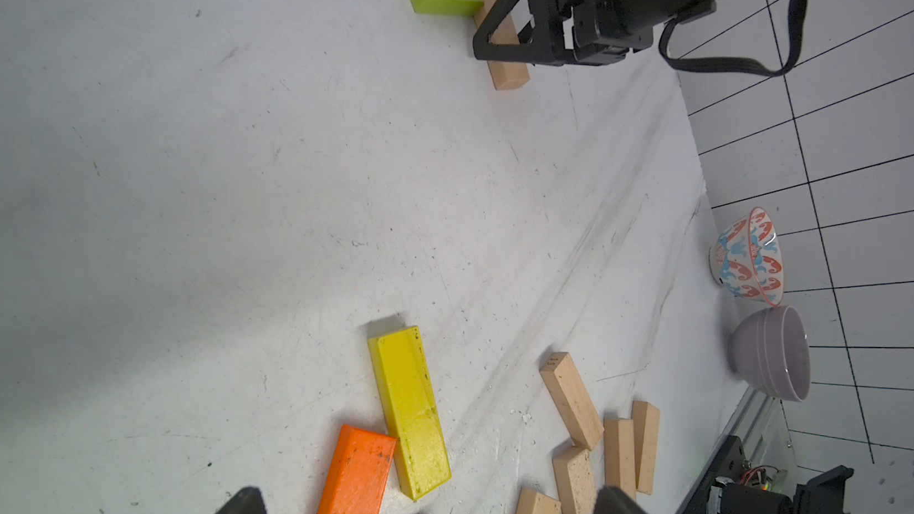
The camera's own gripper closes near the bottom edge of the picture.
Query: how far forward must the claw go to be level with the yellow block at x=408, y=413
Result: 99 mm
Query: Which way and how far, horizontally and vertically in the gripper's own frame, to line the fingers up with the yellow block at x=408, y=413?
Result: left by 7 mm; down by 66 mm
